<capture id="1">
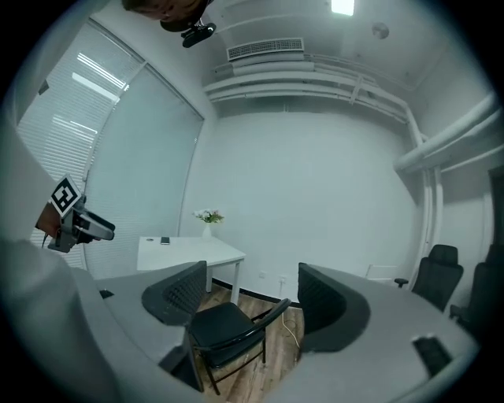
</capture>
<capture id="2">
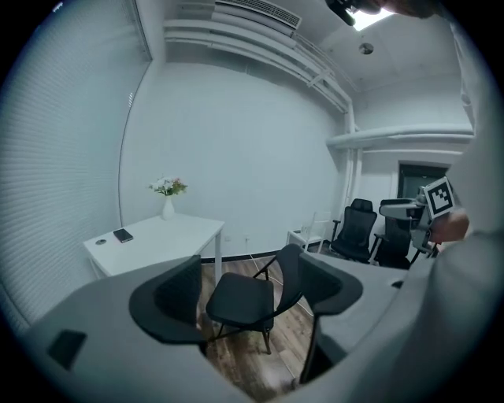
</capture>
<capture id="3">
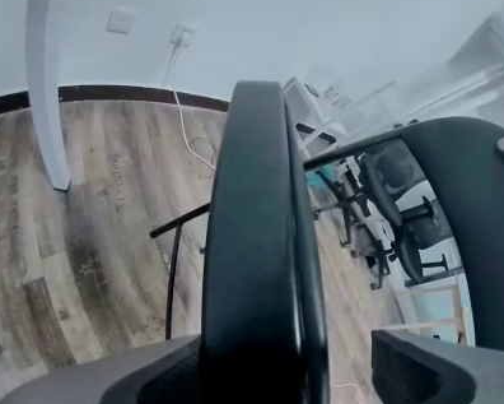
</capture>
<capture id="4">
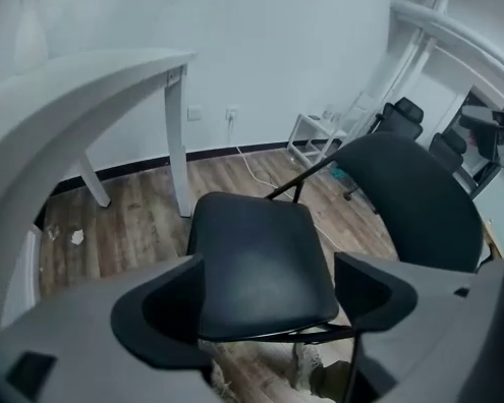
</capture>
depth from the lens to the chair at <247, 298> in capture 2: 0.6 metres
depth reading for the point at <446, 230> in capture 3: 1.2 metres
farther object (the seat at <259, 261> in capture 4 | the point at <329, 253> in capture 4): the point at <329, 253> in capture 4
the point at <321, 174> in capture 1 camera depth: 1.3 metres
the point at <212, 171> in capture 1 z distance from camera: 1.7 metres
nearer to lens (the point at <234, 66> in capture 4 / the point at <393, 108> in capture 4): the point at <234, 66> in capture 4
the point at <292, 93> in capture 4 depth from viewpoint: 1.0 metres
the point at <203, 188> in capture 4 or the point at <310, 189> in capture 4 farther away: the point at <310, 189> in capture 4
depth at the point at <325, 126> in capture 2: 1.8 metres
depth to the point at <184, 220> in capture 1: 1.5 metres
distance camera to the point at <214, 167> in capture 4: 1.1 metres
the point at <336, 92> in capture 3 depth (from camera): 1.1 metres
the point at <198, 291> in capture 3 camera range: 0.7 metres
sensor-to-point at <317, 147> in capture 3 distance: 1.9 metres
